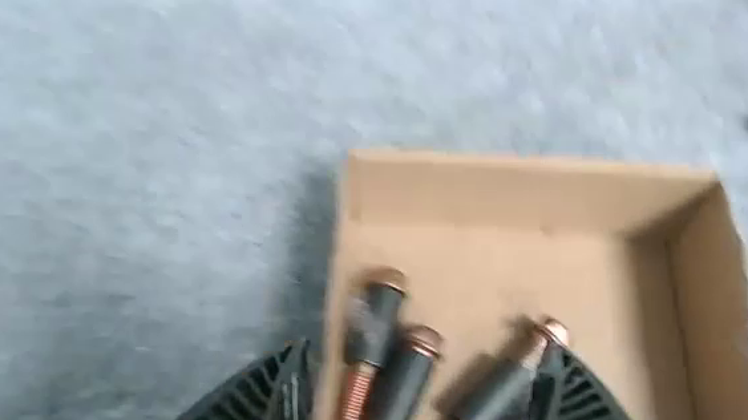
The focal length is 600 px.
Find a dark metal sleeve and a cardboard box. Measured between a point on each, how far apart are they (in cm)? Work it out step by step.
Dark metal sleeve: at (376, 318), depth ~ 24.0 cm
Cardboard box: at (621, 250), depth ~ 27.4 cm
Difference in the image plane ~ 11.5 cm
Depth difference = 27.4 - 24.0 = 3.4 cm
Total distance = sqrt(difference in the image plane**2 + depth difference**2) = sqrt(11.5**2 + 3.4**2) = 12.0 cm
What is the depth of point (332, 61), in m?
0.33
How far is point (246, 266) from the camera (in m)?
0.28
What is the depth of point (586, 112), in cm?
31.5
